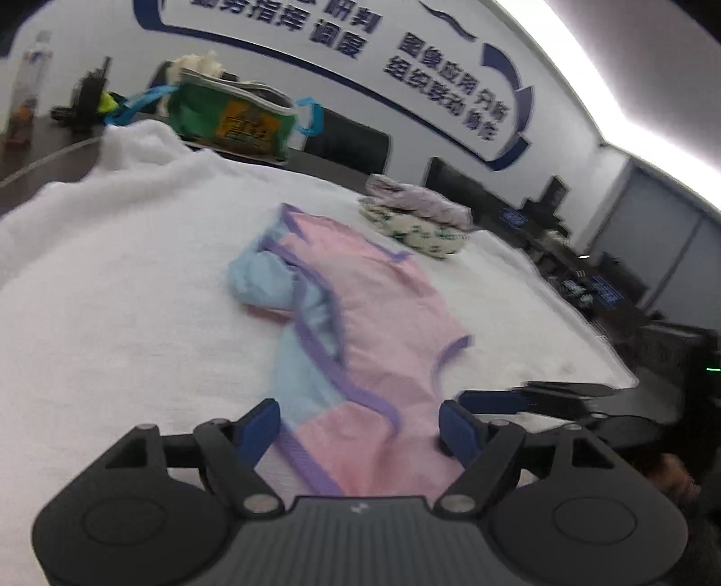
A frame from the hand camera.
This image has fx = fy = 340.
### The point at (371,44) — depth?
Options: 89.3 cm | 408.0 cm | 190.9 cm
190.9 cm

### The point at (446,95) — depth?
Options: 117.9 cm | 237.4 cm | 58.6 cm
237.4 cm

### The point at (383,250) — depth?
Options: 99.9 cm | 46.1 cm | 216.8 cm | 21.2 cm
46.1 cm

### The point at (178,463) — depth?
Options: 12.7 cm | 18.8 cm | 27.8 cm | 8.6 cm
8.6 cm

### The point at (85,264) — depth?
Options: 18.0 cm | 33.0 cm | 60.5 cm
18.0 cm

